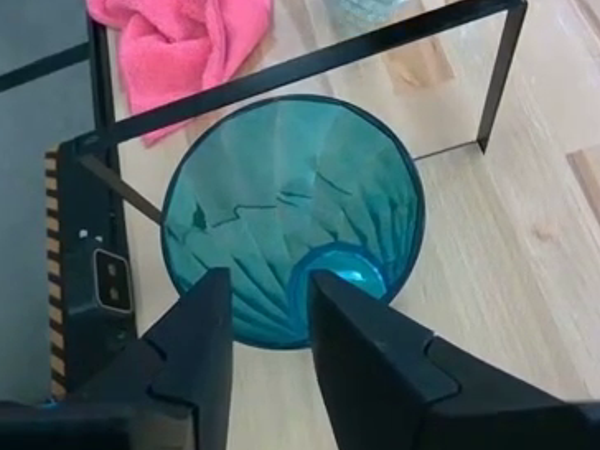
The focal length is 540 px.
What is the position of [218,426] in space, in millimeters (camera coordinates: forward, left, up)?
(79, 12, -30)

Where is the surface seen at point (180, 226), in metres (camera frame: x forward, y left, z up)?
(0.187, 0.043, -0.001)

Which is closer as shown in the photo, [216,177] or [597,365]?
[216,177]

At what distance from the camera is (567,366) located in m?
0.338

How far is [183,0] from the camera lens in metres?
0.453

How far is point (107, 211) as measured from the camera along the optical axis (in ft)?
1.395

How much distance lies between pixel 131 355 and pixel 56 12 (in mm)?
1871

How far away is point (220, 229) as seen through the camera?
0.611 feet

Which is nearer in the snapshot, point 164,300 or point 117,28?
point 164,300

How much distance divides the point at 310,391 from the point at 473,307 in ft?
0.385

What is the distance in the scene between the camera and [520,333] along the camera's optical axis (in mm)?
348

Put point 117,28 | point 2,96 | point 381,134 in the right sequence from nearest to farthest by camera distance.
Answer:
1. point 381,134
2. point 117,28
3. point 2,96

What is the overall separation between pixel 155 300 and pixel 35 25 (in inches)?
63.09

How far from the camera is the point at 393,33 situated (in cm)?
22.5

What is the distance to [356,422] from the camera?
0.277ft

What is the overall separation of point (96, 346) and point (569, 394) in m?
0.305

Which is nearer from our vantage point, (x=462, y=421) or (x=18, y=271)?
(x=462, y=421)

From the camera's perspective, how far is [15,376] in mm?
1254

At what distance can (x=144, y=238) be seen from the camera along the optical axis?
0.413 meters

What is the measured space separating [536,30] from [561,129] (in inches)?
3.24

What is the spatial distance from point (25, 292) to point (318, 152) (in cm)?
135.7

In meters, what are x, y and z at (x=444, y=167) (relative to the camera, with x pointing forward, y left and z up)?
(0.388, -0.099, 0.041)

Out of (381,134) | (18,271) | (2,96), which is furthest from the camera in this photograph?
(2,96)
